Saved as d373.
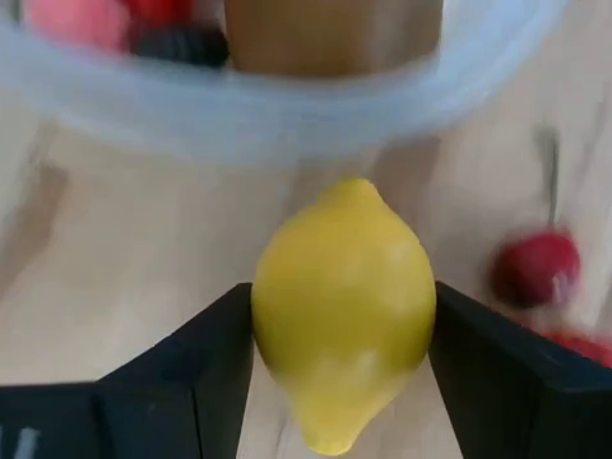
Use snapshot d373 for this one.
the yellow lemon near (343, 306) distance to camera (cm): 8.0
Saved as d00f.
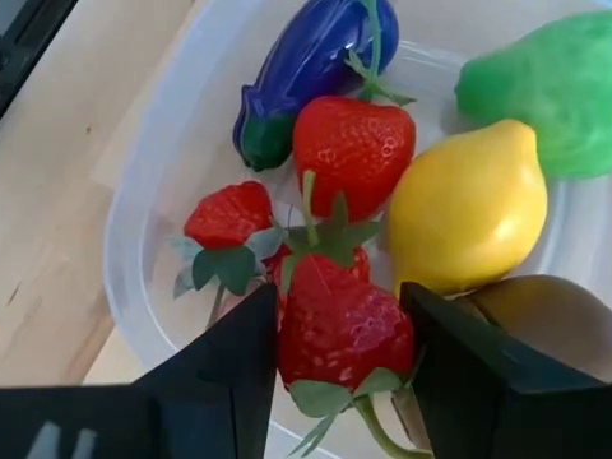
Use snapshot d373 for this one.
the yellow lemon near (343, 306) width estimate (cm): 4.0
